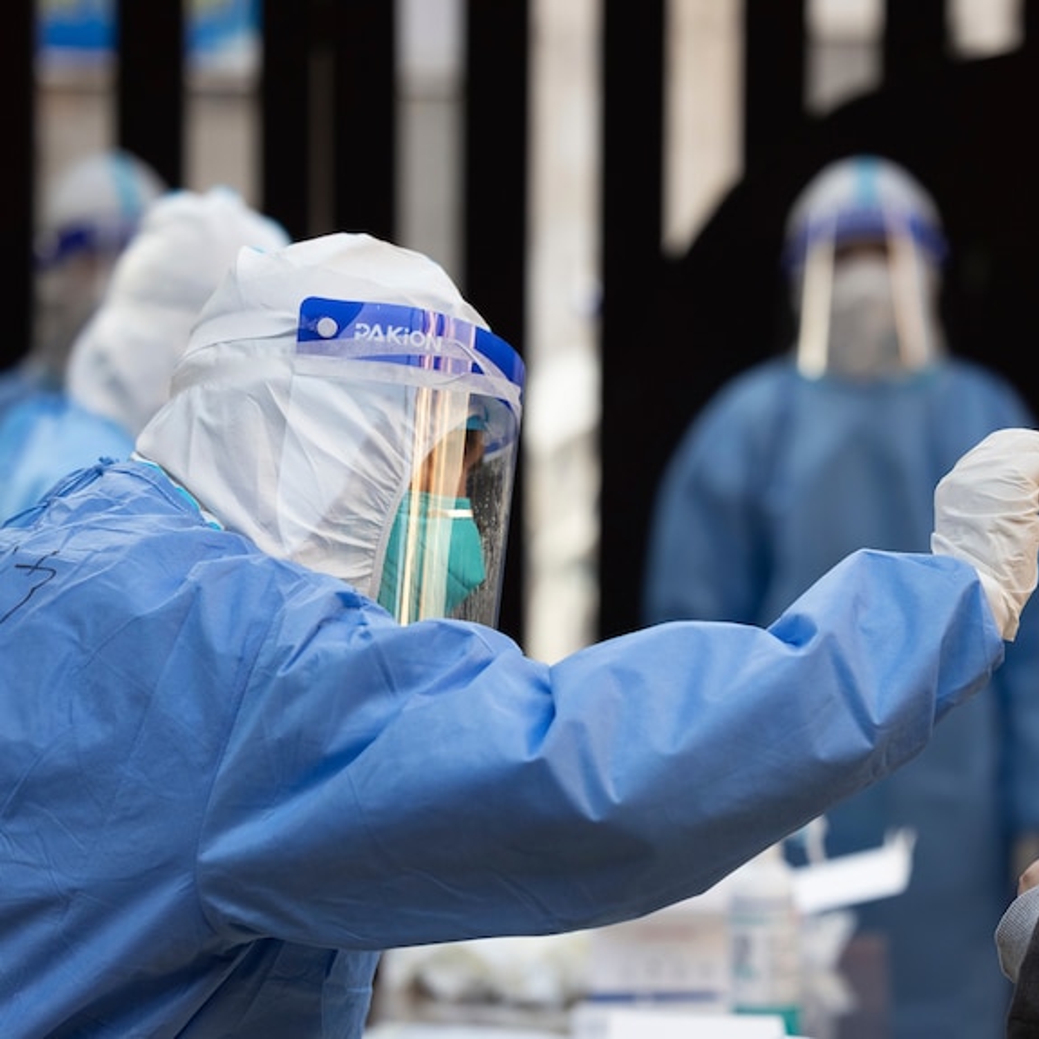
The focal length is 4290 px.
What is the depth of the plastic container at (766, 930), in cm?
549.6
